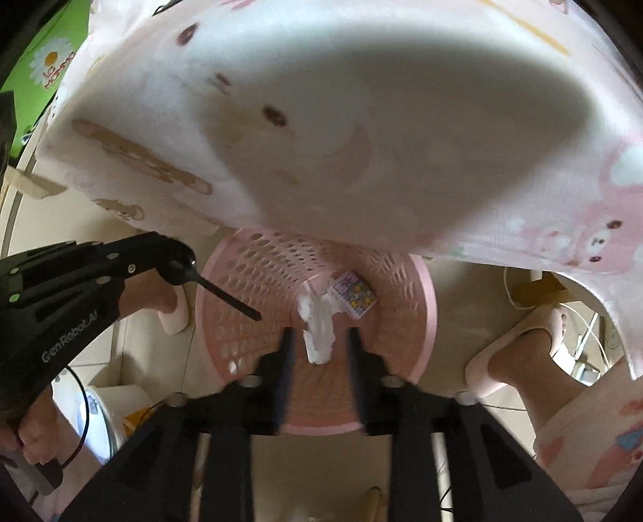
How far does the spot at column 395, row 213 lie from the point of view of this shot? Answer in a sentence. The camera is separated from the spot at column 395, row 213 by 88 millimetres.
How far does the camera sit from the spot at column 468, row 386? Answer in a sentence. The camera's distance to the spot at column 468, row 386 comes out to 354 millimetres.
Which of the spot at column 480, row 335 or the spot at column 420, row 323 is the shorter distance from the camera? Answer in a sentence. Measured from the camera, the closer of the spot at column 480, row 335 and the spot at column 420, row 323 is the spot at column 420, row 323.
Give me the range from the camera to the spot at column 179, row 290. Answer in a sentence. The spot at column 179, row 290 sits 477 millimetres from the camera.
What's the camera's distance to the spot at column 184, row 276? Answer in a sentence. The camera depth at the spot at column 184, row 276 is 149 millimetres.
